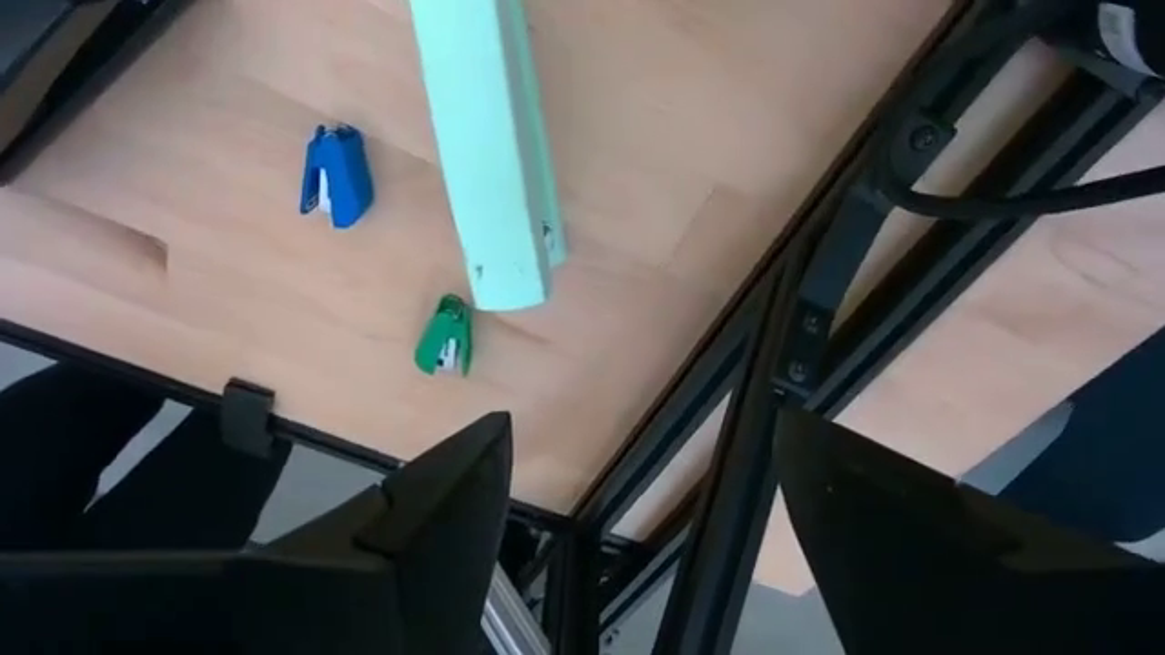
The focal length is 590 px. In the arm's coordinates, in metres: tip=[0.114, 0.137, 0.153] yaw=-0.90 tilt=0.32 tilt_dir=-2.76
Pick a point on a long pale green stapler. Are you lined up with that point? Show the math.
Long pale green stapler: at (470, 30)
Where the gripper would land: (651, 136)
Offset right in the image: about -0.056 m
Offset up in the image: about 0.045 m
Image right, in the arm's axes = (cos(yaw), sin(yaw)) = (cos(-0.90), sin(-0.90)) = (0.622, -0.783)
Image up, in the arm's axes = (-sin(yaw), cos(yaw)) = (0.783, 0.622)
Move = offset right * image right + offset up * image up = -0.056 * (0.622, -0.783) + 0.045 * (0.783, 0.622) = (0.000, 0.072) m
Target = tip + move = (0.114, 0.137) + (0.000, 0.072) = (0.114, 0.209) m
Distance to move = sqrt(0.000^2 + 0.072^2) = 0.072 m
Lined up (within 0.02 m)? 0.072 >= 0.02, so no
